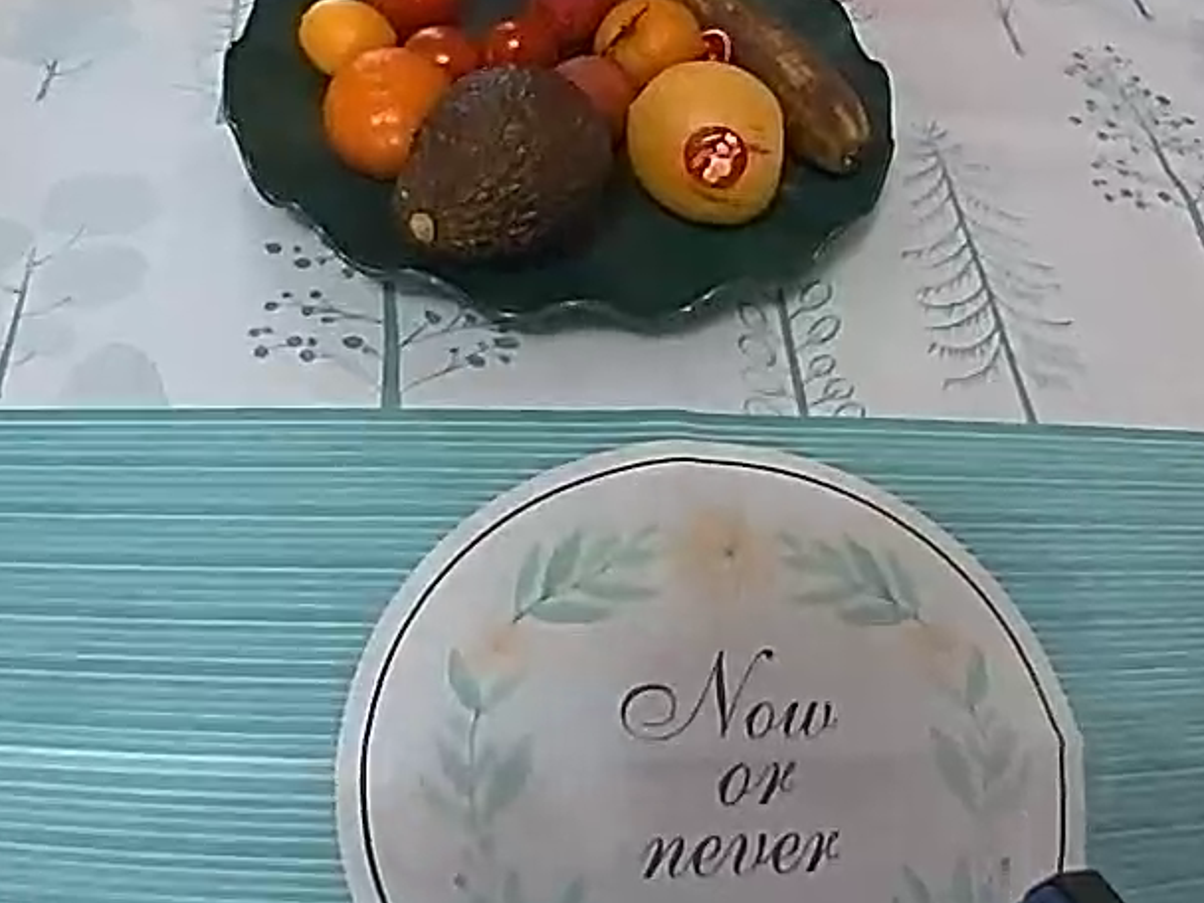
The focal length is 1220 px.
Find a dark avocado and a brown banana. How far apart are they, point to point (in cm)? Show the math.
Dark avocado: at (501, 161), depth ≈ 35.0 cm
Brown banana: at (749, 38), depth ≈ 41.3 cm
Gap across the image ≈ 11.6 cm
Depth gap = 41.3 − 35.0 = 6.3 cm
Distance = √(gap across the image² + depth gap²) = √(11.6² + 6.3²) = 13.2 cm
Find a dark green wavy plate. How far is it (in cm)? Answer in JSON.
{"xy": [700, 276], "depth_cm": 38.6}
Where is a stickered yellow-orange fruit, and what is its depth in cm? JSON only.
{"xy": [703, 141], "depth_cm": 37.0}
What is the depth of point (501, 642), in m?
0.332
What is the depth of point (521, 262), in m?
0.381
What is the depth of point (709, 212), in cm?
38.7
